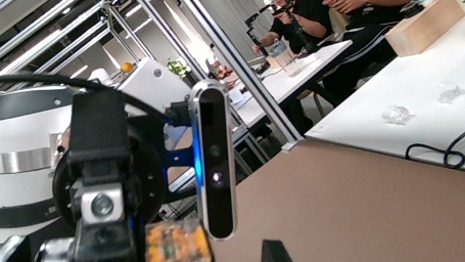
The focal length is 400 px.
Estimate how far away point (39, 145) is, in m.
0.303
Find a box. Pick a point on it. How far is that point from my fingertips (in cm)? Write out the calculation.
Where the fingertips would meet: pixel (149, 248), depth: about 16.4 cm
Box: pixel (414, 35), depth: about 126.3 cm
Ahead = object depth - fingertip depth = 126.3 - 16.4 = 109.9 cm
Right of the fingertips: about 78.1 cm
Down from the fingertips: about -28.1 cm
Total distance = sqrt(ahead^2 + right^2 + down^2) = sqrt(109.9^2 + 78.1^2 + (-28.1)^2) = 137.7 cm
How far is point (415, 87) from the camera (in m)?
1.073
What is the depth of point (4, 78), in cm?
22.7
